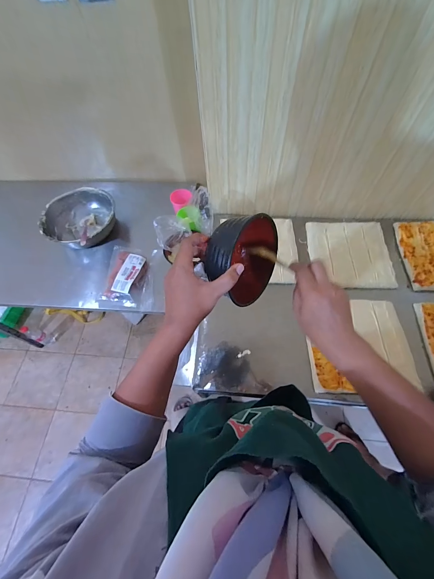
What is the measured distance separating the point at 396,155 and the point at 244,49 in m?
0.482

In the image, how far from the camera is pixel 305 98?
58.8cm

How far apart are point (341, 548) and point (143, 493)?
0.157m

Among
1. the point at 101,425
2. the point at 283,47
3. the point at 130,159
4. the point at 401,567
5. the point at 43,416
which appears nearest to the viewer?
the point at 401,567

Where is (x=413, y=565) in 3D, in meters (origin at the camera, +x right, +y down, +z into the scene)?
(0.159, 0.223, 0.204)

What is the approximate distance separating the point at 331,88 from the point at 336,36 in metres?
0.090

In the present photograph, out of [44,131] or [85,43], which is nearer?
[85,43]

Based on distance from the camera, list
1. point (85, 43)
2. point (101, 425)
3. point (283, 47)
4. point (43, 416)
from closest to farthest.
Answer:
point (101, 425), point (283, 47), point (85, 43), point (43, 416)

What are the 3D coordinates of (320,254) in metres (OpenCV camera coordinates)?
(0.334, -0.111, 0.813)

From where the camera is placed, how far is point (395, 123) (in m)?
0.616

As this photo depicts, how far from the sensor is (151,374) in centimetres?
33.9

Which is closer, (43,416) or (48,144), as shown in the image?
(48,144)

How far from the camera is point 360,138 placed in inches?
25.94

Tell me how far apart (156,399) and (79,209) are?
3.086 feet

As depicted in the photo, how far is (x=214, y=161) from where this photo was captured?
74.6cm

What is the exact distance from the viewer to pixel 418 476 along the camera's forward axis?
290 mm

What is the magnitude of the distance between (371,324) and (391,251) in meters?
0.295

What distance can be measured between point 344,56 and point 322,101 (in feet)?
0.276

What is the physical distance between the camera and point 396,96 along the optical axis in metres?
0.564

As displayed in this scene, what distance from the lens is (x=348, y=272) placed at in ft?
2.533

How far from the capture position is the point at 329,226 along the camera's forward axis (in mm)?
861

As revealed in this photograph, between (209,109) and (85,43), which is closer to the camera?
(209,109)

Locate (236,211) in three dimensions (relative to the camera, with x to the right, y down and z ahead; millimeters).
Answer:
(71, -281, 914)
